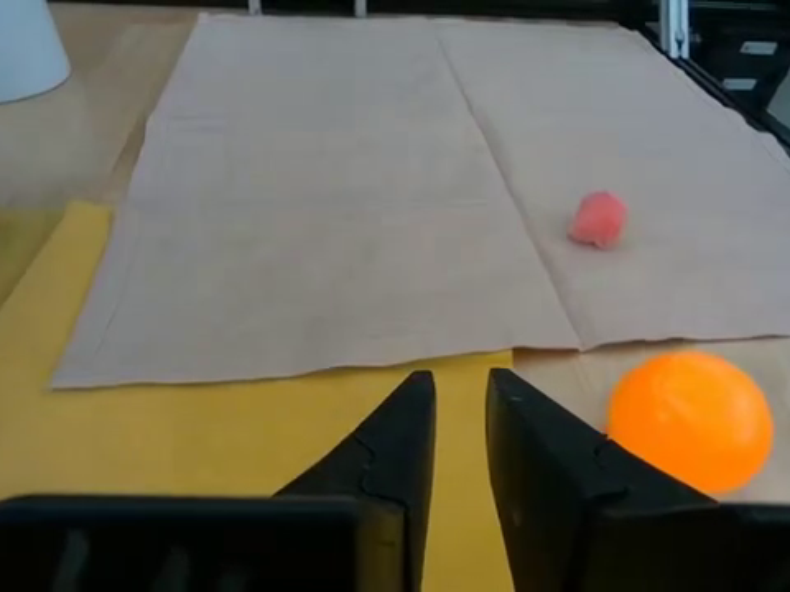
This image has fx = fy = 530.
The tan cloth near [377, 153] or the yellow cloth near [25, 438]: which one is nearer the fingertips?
The yellow cloth
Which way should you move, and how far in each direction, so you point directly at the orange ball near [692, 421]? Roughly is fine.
Right by 8 centimeters and down by 4 centimeters
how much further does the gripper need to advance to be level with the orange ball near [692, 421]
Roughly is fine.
6 centimeters
